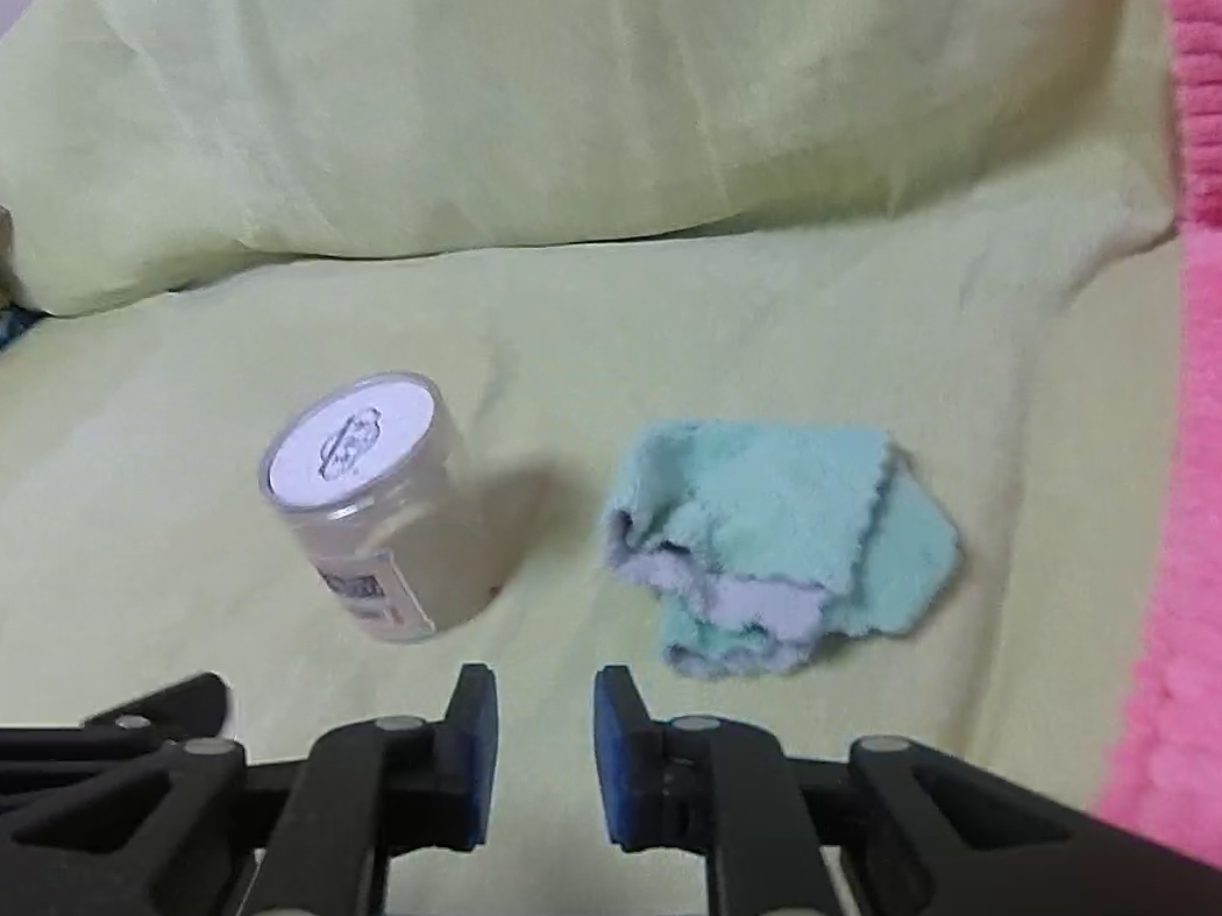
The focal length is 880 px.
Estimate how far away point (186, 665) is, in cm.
41.7
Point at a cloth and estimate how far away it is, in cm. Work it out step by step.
Location: (776, 541)
Edge pixels: (605, 548), (957, 548)
Span in the image = 957 - 605 = 352 px
Real span ≈ 13.6 cm
Distance = focal length × real span / span in the image = 880 × 13.6 / 352 = 34.0 cm
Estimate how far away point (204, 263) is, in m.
0.971
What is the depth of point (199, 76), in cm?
76.1
